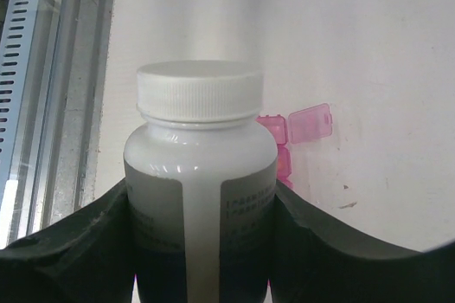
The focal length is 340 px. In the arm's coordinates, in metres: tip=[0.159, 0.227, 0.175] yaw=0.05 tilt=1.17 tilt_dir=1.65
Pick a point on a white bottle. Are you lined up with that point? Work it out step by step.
White bottle: at (200, 162)
Going straight down, the gripper lands at: (203, 180)
Gap right in the image ≈ 0.005 m
Gap up in the image ≈ -0.005 m (measured in the arm's xy plane; from this camera angle, the point appears above the landing spot)
Image right, in the arm's axes = (cos(yaw), sin(yaw)) = (cos(0.05), sin(0.05)) = (0.999, 0.050)
Image up, in the arm's axes = (-sin(yaw), cos(yaw)) = (-0.050, 0.999)
Move = gap right × image right + gap up × image up = 0.005 × (0.999, 0.050) + (-0.005) × (-0.050, 0.999) = (0.005, -0.005) m
Target = tip + move = (0.159, 0.227) + (0.005, -0.005) = (0.164, 0.222) m
Length of the move = √(0.005² + (-0.005)²) = 0.007 m
Lined up (within 0.02 m)? 0.007 < 0.02, so yes
